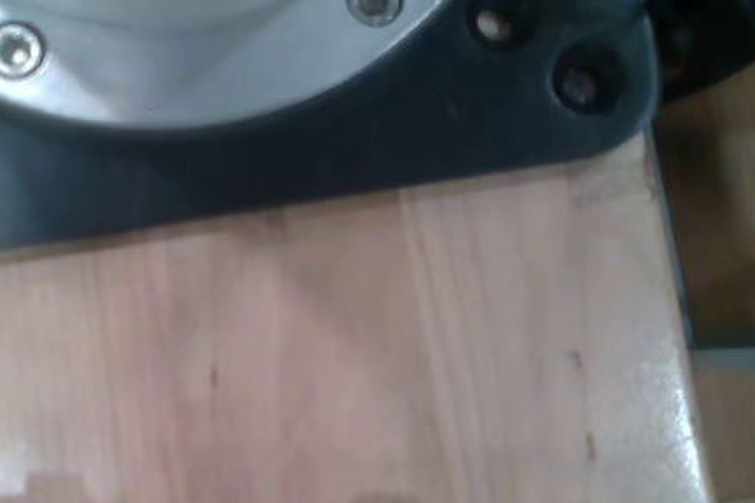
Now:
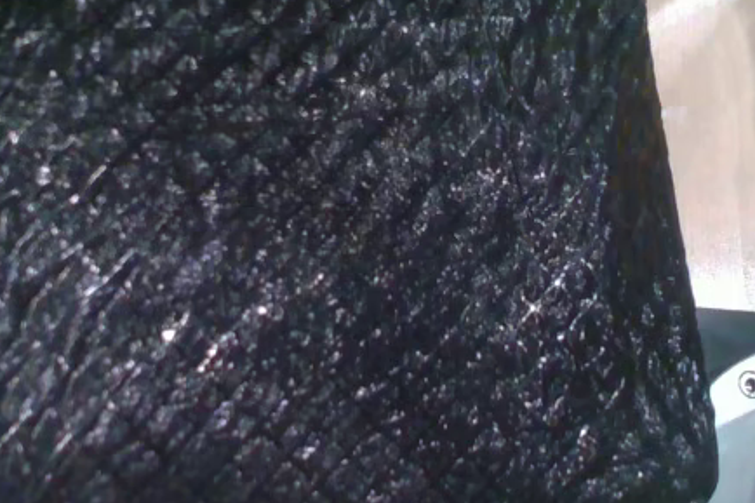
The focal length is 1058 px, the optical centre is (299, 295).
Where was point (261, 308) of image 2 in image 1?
out of view
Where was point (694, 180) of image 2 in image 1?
out of view
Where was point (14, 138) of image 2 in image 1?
out of view
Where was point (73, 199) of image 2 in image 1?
out of view
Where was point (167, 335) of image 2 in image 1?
out of view
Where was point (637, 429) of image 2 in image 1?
out of view
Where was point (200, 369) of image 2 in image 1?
out of view
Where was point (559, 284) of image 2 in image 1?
out of view
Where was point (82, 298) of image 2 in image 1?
out of view
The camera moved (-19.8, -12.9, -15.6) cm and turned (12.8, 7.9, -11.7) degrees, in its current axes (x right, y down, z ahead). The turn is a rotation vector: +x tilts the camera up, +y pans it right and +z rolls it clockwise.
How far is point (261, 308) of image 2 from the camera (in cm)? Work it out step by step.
In image 1: out of view, so can't triangulate
Estimated depth: about 22.0 cm
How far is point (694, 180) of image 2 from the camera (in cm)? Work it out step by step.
In image 1: out of view, so can't triangulate
Estimated depth: about 36.5 cm
